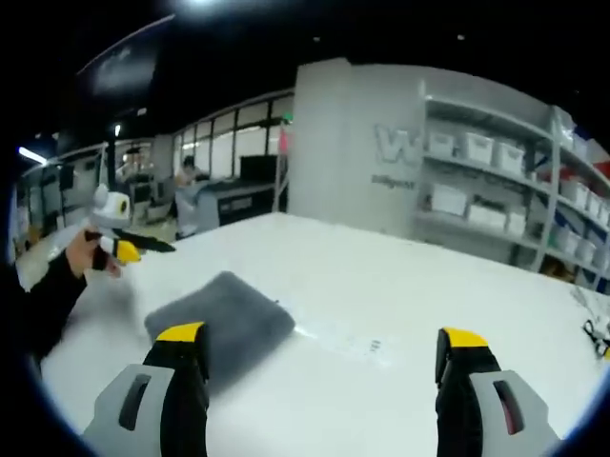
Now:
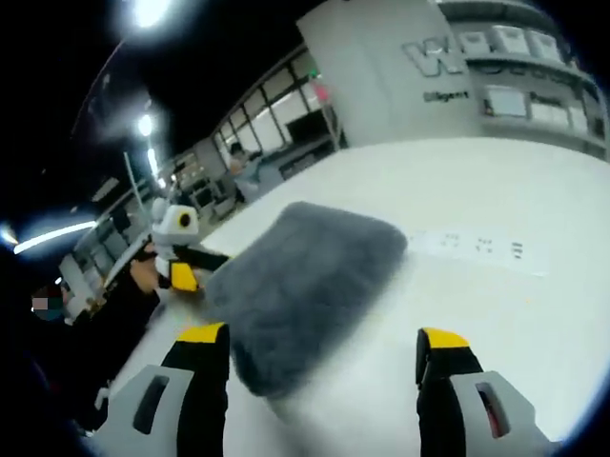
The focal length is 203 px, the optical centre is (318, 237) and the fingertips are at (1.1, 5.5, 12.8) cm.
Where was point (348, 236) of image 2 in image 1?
[256, 313]
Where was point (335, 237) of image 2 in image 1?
[248, 311]
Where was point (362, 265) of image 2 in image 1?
[261, 335]
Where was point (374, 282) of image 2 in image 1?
[264, 347]
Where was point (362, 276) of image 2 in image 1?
[259, 342]
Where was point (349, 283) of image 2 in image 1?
[250, 344]
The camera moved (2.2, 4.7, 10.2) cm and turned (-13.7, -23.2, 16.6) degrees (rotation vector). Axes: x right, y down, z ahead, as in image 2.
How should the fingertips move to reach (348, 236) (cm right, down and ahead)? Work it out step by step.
In image 1: (256, 313)
Lens distortion: too large to triangulate
Estimated depth ≈ 19.5 cm
Right of the camera = (x − centre x) × depth ÷ focal length = (348 − 318) × 19.5 ÷ 203 = 2.9 cm
Down from the camera = (y − centre y) × depth ÷ focal length = (236 − 237) × 19.5 ÷ 203 = -0.1 cm
From the fingertips = (right, down, depth) − fingertips = (2.9, -0.1, 19.5) − (1.1, 5.5, 12.8) = (1.8, -5.6, 6.7) cm
Between the fingers? no
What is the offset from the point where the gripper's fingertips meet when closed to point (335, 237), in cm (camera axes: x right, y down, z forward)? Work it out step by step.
In image 1: (248, 311)
Lens distortion: too large to triangulate
Estimated depth ≈ 19.9 cm
Right of the camera = (x − centre x) × depth ÷ focal length = (335 − 318) × 19.9 ÷ 203 = 1.7 cm
Down from the camera = (y − centre y) × depth ÷ focal length = (237 − 237) × 19.9 ÷ 203 = 0.0 cm
From the fingertips = (right, down, depth) − fingertips = (1.7, 0.0, 19.9) − (1.1, 5.5, 12.8) = (0.6, -5.5, 7.1) cm
Between the fingers? no
